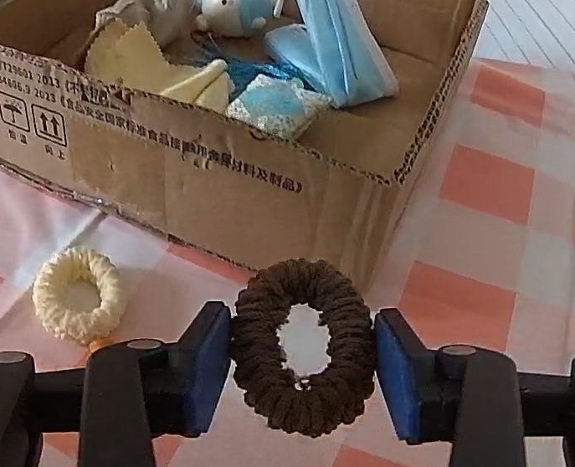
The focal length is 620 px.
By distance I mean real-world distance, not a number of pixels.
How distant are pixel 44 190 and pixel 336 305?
21.9 cm

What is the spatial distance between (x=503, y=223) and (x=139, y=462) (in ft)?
1.020

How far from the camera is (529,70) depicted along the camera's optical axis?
0.493m

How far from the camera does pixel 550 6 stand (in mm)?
597

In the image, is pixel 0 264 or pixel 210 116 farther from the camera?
pixel 0 264

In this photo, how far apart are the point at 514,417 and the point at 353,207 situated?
0.167m

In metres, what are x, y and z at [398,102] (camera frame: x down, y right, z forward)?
(-0.084, 0.072, 0.393)

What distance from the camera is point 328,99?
341 millimetres

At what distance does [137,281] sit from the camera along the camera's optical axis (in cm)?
28.6

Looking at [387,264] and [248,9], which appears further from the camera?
[248,9]

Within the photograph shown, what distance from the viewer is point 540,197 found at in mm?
364

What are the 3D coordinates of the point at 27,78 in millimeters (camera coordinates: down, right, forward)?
(-70, -122, 267)

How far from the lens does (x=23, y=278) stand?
10.83 inches

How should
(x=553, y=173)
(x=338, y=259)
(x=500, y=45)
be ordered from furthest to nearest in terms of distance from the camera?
(x=500, y=45), (x=553, y=173), (x=338, y=259)

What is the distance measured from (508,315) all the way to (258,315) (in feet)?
0.608

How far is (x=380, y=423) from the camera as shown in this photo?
24.8 centimetres

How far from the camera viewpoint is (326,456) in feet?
0.770

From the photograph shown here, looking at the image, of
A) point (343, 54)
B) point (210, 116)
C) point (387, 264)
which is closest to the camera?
point (210, 116)

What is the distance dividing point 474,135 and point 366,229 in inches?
7.57

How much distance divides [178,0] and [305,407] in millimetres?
296

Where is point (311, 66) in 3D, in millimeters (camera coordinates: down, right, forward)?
(-104, 15, 382)

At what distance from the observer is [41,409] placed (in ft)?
0.287

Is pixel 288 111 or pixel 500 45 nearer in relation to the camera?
pixel 288 111
